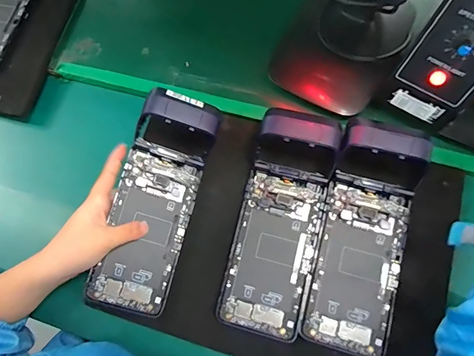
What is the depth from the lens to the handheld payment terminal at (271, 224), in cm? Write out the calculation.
Edge pixels: (307, 113), (254, 332)
Actual size parallel to the image plane ≈ 22.1 cm
Size in pixels = √((307 - 254)² + (332 - 113)²) = 225 px
Focal length ≈ 370 px
Depth = focal length × actual size / size in pixels = 370 × 22.1 / 225 = 36.3 cm
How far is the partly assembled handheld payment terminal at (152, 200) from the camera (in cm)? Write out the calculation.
Edge pixels: (184, 95), (119, 309)
Actual size parallel to the image plane ≈ 23.1 cm
Size in pixels = √((184 - 119)² + (309 - 95)²) = 224 px
Depth = focal length × actual size / size in pixels = 370 × 23.1 / 224 = 38.2 cm
